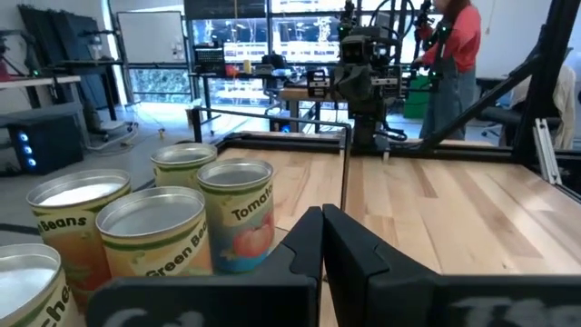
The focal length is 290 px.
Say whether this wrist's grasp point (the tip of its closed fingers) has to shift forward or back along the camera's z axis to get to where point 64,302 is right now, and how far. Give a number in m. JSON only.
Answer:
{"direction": "forward", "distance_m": 0.046}

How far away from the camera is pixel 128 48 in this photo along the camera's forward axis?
4.213 m

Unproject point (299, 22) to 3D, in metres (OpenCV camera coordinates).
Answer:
(0.075, -1.876, 3.816)

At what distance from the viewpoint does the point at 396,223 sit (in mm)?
440

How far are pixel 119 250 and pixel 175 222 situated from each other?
3.5 cm

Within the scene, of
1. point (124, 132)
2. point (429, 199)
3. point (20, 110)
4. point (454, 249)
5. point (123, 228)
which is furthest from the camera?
point (124, 132)

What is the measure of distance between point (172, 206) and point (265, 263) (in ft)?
0.539

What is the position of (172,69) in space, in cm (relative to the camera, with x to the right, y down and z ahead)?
(-173.1, -139.0, 420.4)

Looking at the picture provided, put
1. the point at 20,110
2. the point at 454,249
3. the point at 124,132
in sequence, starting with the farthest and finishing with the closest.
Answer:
1. the point at 124,132
2. the point at 20,110
3. the point at 454,249

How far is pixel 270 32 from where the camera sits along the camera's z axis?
3852mm

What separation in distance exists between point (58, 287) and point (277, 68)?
386.2cm

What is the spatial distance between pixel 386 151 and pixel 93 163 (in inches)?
125.74

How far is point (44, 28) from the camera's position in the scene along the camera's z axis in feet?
11.185

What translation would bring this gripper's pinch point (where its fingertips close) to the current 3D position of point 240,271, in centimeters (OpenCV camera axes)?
(-5.7, 7.3, 14.8)

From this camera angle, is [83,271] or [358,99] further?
[358,99]

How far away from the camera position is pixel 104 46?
392.3cm

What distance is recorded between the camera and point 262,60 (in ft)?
12.407

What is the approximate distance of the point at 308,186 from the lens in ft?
1.854

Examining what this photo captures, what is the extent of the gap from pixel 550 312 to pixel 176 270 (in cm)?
18.4

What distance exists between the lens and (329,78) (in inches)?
21.70

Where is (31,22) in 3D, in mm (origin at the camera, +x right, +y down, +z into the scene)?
(-3005, -1650, 3343)

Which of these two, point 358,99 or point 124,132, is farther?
point 124,132

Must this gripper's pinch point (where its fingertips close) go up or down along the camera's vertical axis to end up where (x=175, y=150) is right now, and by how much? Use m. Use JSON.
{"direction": "up", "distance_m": 0.035}

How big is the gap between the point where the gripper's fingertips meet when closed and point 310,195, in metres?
0.424

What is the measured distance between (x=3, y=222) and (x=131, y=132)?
2.013 metres

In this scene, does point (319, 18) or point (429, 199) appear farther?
point (319, 18)

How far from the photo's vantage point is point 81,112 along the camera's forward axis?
10.373 ft
